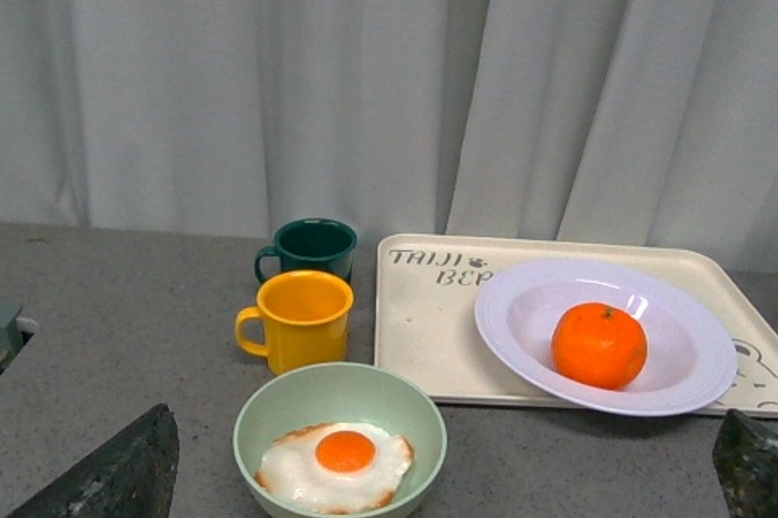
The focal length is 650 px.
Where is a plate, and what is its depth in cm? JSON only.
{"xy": [690, 370], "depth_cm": 54.9}
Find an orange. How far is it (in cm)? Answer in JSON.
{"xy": [599, 342], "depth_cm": 51.0}
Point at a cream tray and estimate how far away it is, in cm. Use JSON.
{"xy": [431, 276], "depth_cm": 67.9}
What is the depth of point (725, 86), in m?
0.623
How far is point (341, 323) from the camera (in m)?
0.512
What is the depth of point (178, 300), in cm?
62.6
